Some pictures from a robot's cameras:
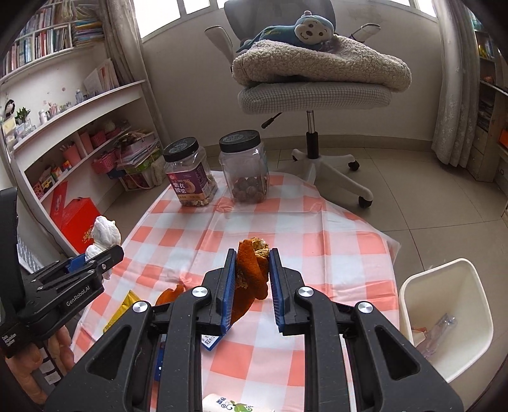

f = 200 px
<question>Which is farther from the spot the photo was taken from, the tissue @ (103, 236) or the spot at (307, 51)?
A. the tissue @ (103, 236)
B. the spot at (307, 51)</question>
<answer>B. the spot at (307, 51)</answer>
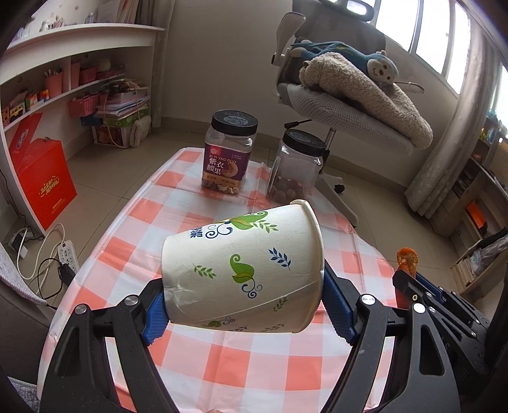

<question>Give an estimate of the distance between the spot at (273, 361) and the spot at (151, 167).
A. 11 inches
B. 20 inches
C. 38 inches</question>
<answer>C. 38 inches</answer>
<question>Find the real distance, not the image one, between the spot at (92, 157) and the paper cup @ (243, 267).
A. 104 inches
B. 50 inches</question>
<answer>B. 50 inches</answer>
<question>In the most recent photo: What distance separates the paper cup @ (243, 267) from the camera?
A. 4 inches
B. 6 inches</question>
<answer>A. 4 inches</answer>
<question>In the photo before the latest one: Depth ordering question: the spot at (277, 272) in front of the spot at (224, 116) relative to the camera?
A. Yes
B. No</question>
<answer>A. Yes</answer>
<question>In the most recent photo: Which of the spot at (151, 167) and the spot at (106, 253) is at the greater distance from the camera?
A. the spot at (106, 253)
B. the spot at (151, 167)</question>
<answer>B. the spot at (151, 167)</answer>
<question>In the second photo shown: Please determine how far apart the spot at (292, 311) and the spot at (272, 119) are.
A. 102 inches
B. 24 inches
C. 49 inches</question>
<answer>C. 49 inches</answer>
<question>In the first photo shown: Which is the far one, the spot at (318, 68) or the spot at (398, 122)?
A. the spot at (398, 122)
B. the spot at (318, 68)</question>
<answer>A. the spot at (398, 122)</answer>
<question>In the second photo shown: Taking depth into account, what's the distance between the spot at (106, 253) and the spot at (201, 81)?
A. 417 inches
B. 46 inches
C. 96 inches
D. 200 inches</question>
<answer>B. 46 inches</answer>
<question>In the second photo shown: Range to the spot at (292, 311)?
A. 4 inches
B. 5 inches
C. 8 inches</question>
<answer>A. 4 inches</answer>
